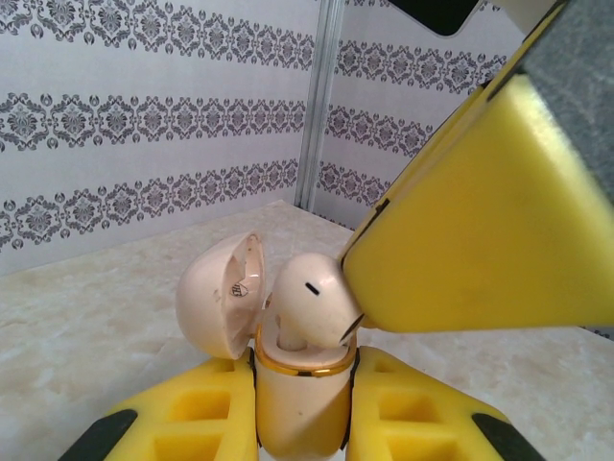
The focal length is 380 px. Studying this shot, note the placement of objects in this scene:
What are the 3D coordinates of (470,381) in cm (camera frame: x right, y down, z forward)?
(20.2, 17.6, 44.5)

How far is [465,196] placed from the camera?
0.052m

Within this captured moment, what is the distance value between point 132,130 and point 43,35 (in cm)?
15.9

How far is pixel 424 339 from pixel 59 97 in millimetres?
582

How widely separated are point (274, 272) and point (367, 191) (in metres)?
0.348

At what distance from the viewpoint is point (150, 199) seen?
0.646m

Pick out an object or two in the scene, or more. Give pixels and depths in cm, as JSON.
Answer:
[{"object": "open case", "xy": [302, 403], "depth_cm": 7.9}]

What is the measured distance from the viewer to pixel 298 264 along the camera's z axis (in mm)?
73

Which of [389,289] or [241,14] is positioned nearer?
[389,289]

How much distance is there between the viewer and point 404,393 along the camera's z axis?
7.5cm

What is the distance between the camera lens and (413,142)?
0.763 m

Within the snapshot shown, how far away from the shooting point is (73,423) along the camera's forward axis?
332 millimetres

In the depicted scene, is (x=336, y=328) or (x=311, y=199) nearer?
(x=336, y=328)

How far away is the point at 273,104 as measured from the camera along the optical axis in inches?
31.18

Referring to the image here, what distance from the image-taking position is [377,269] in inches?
2.47

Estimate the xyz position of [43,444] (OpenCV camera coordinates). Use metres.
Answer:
(-0.214, 0.175, 0.311)

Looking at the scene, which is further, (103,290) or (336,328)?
(103,290)

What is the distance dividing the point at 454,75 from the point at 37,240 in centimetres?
73.5
